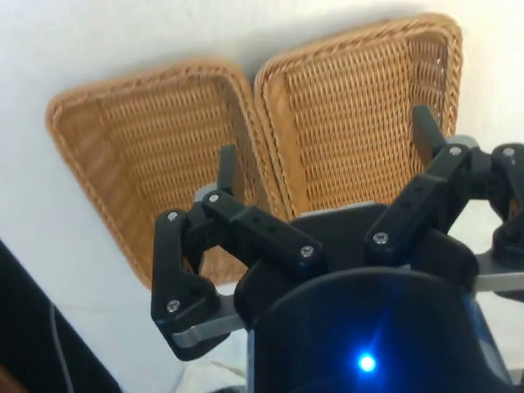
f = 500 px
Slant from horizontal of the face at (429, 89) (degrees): 66
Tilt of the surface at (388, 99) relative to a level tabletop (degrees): 6
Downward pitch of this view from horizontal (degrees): 50
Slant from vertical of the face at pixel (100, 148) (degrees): 23
